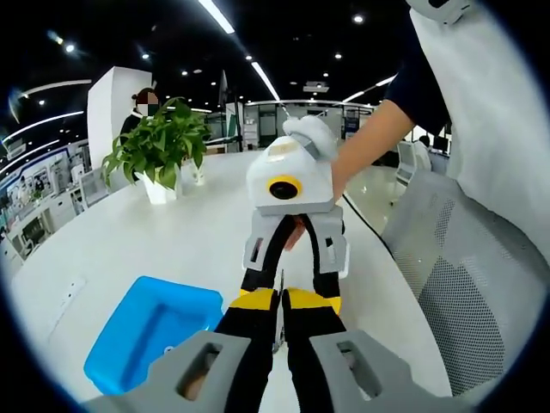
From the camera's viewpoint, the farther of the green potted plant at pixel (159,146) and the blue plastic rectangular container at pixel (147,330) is the green potted plant.
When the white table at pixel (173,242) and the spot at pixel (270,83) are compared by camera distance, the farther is the spot at pixel (270,83).
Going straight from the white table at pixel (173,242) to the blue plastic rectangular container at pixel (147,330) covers 21 cm.
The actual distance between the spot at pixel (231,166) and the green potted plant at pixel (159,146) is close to 66 cm.
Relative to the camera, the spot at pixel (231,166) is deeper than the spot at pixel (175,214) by 56 cm.
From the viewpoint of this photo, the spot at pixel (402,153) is 192 cm away.
